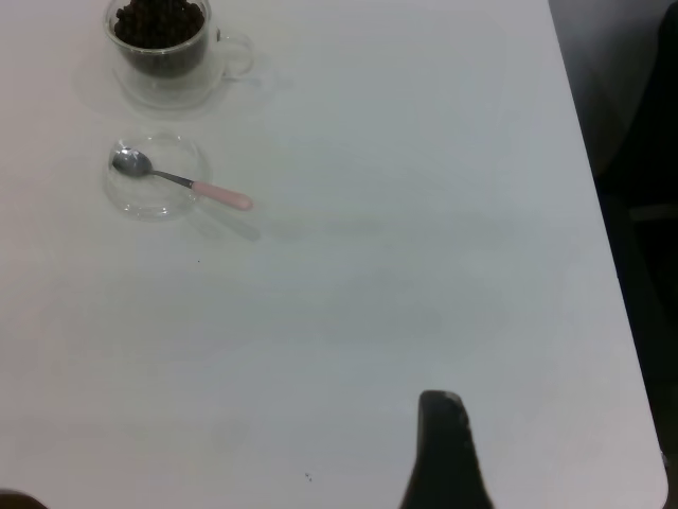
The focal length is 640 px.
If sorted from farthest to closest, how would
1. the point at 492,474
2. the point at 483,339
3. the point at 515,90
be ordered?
the point at 515,90 → the point at 483,339 → the point at 492,474

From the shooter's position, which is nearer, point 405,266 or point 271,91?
point 405,266

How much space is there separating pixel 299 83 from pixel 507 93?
0.195 metres

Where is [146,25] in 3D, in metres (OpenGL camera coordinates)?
(-0.156, 0.195, -0.542)

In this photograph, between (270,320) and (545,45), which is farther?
(545,45)

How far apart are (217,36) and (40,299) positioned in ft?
0.974

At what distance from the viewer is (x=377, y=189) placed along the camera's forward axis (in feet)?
1.801

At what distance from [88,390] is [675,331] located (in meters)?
0.665

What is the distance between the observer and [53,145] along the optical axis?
550 millimetres

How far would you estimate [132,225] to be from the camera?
20.46 inches

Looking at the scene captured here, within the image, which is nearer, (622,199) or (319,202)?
(319,202)

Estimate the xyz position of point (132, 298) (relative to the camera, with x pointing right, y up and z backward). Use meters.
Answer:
(-0.152, -0.029, -0.491)

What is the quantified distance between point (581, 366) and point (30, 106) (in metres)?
0.504

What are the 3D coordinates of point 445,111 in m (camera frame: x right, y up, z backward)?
(0.102, 0.136, -0.591)

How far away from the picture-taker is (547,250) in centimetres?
52.9

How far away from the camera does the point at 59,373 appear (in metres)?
0.462

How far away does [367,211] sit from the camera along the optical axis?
538mm

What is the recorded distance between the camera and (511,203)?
1.802 ft

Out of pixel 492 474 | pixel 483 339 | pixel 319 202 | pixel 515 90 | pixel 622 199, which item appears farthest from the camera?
pixel 622 199

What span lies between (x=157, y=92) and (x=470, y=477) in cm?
55.0

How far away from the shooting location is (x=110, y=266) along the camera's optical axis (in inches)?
19.77

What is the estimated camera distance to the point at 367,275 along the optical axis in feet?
1.675

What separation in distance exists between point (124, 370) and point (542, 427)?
30.1 centimetres
